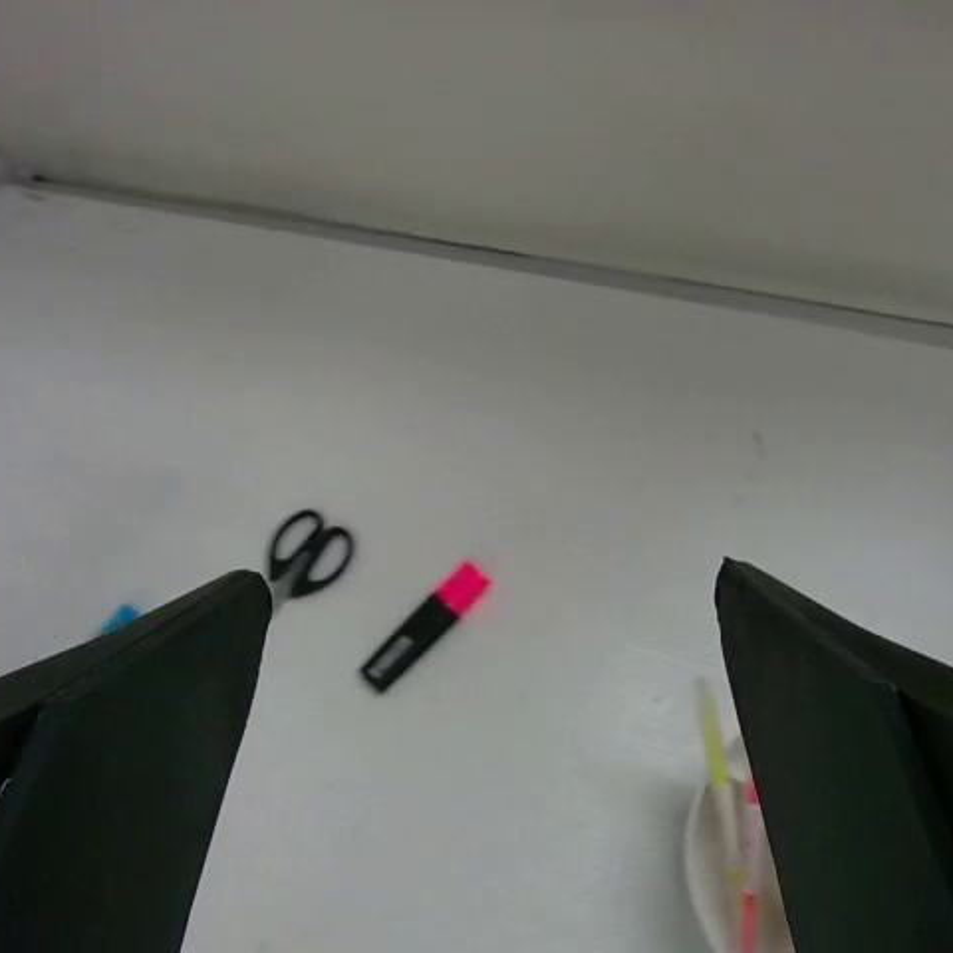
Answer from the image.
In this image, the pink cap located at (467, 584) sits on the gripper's left.
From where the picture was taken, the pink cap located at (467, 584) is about 53.6cm away.
